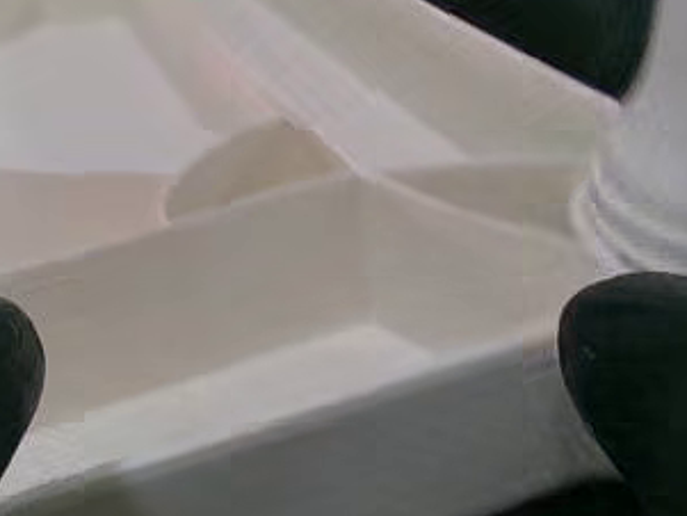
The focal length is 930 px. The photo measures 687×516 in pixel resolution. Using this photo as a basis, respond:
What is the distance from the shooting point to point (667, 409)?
8.5cm

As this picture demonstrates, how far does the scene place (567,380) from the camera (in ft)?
0.367

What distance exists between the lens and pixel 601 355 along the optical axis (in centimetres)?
9.6

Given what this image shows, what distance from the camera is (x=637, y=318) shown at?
0.092m

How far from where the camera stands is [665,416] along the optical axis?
86 millimetres
